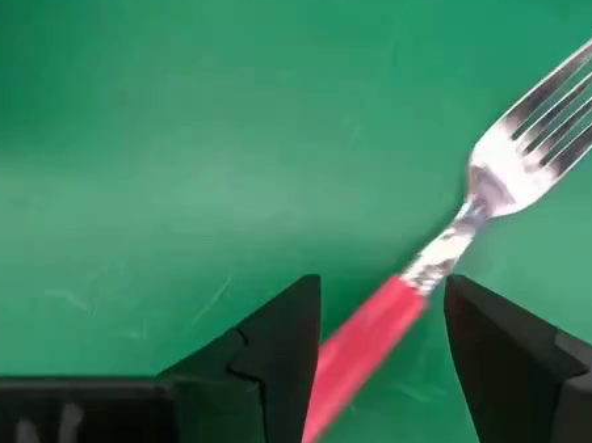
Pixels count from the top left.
From the viewpoint of the camera, is the single pink-handled fork seen at 516,167 to the right or left of the handle seen at 370,330?
right
If the robot picked up the handle seen at 370,330 and carried it over to the single pink-handled fork seen at 516,167, would it move up or down in the image?
up
